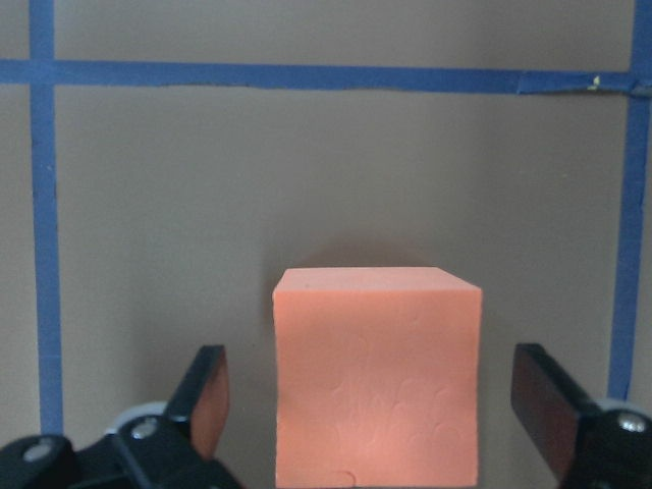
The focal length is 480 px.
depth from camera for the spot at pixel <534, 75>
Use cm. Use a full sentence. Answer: The spot at pixel <534, 75> appears at a camera distance of 19.2 cm.
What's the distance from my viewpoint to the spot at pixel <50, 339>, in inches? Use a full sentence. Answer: The depth of the spot at pixel <50, 339> is 7.8 in.
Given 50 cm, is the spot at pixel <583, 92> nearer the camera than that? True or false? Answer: true
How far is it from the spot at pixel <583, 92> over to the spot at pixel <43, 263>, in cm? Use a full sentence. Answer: distance from the spot at pixel <583, 92> to the spot at pixel <43, 263> is roughly 23.2 cm
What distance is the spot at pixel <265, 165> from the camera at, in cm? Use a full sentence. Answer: From where the picture was taken, the spot at pixel <265, 165> is about 19.4 cm away.
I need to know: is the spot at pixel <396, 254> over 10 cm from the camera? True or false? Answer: true
